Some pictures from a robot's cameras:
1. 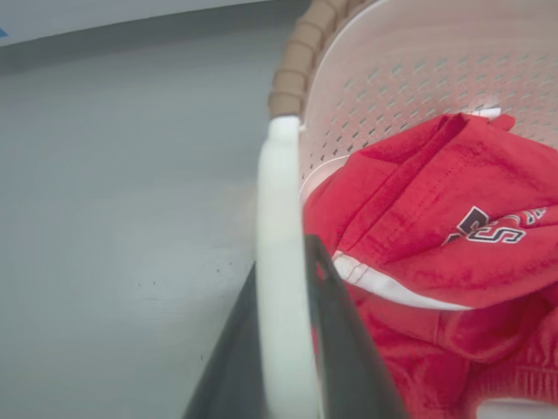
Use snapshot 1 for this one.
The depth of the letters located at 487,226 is 6 inches.
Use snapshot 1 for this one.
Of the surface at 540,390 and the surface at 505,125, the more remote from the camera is the surface at 505,125.
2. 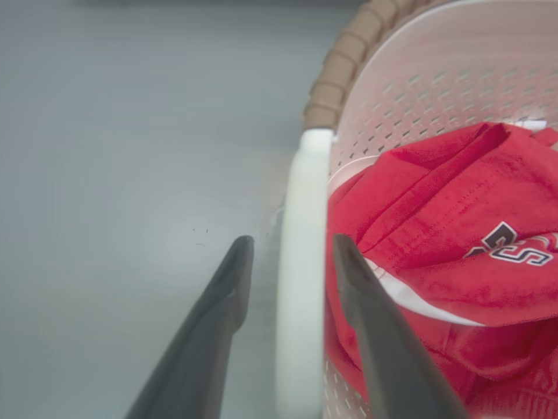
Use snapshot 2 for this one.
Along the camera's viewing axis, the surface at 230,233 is 9 inches out.
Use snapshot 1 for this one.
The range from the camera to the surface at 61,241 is 8 inches.
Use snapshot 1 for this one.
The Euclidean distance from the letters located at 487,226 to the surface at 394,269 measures 2 inches.
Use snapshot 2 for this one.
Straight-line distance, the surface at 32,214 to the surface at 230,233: 6 inches.
